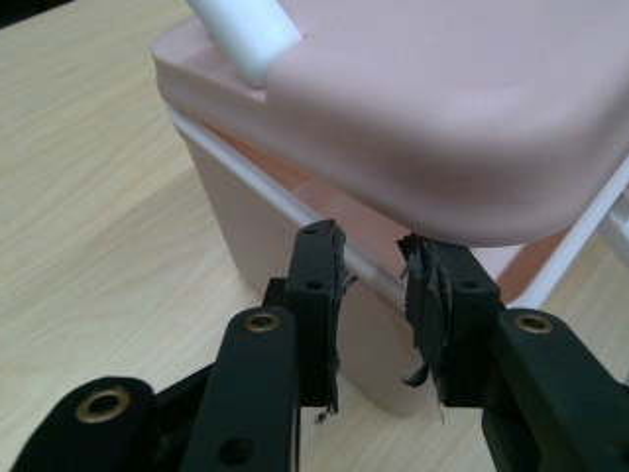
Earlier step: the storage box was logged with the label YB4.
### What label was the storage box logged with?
The storage box was logged with the label YB4.

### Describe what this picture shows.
A black two-fingered gripper with worn, ragged pads is in front of a pink plastic box with its lid partly open, on a light wood-grain surface.

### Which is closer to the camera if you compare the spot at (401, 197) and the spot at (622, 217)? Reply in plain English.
Comparing how far the spot at (401, 197) and the spot at (622, 217) are from the camera, the nearer is the spot at (401, 197).

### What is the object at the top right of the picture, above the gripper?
It is a pink lid with rounded corners.

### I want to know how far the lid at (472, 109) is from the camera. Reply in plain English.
From the look of it, the lid at (472, 109) is 3.0 inches from the camera.

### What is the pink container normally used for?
Storing things

